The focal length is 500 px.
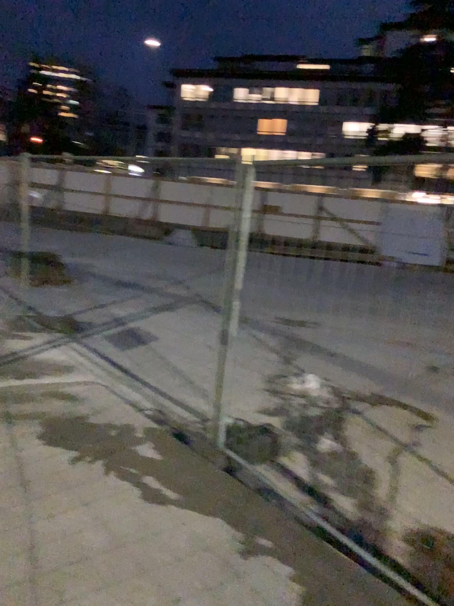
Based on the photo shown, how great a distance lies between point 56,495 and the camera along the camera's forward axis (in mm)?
2590

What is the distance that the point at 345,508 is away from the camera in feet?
9.53

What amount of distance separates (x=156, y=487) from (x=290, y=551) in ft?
2.67

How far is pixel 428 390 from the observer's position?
480 cm

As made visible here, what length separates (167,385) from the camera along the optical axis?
14.3 feet

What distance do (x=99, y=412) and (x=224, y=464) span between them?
1.17 metres

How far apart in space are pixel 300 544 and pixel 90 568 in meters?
0.96

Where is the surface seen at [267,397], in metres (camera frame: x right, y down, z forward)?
(0.36, 0.88, 4.39)

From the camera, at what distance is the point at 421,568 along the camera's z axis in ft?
8.19

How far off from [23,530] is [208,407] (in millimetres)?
1927

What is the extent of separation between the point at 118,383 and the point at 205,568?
2476mm

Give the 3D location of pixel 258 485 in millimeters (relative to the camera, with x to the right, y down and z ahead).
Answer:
(182, 1089, 2900)

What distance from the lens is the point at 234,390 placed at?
4480 mm

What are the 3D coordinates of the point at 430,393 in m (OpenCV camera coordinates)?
(1.94, 0.91, 4.76)

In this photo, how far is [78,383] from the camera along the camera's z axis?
4.32 m

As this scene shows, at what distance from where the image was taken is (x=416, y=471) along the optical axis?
11.3ft

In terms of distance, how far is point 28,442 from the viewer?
3184mm
